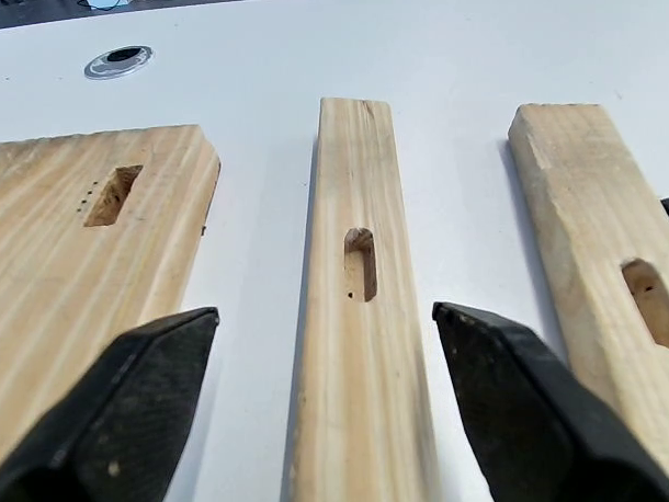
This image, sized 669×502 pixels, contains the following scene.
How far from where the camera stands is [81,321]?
11.2 cm

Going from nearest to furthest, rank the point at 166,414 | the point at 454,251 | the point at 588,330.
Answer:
1. the point at 166,414
2. the point at 588,330
3. the point at 454,251

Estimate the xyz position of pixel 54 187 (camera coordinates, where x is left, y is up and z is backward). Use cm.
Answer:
(13.0, 2.9, -15.8)

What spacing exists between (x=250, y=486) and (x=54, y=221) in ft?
0.442

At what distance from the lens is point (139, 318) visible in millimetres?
112

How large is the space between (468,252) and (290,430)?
10.6 cm

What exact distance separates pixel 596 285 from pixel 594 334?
17mm

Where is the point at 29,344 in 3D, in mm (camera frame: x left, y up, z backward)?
(102, -31, -108)

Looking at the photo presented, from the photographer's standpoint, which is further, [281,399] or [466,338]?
[281,399]

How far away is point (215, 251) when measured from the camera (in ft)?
0.530

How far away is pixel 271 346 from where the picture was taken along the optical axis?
0.419ft

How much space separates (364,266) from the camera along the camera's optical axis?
5.06 inches

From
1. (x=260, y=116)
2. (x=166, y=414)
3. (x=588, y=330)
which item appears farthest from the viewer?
(x=260, y=116)

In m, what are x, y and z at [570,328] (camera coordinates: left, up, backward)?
(-0.082, -0.027, -0.114)

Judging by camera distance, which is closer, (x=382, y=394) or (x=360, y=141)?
(x=382, y=394)

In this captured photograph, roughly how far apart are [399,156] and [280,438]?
0.156 metres

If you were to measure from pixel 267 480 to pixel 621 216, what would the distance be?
0.158 meters

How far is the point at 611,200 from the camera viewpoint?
13.3cm

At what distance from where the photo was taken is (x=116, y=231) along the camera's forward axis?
0.138 metres

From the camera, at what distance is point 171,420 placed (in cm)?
7.0

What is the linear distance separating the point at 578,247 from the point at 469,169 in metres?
0.078

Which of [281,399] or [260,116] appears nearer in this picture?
[281,399]

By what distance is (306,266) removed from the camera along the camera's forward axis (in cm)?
15.0
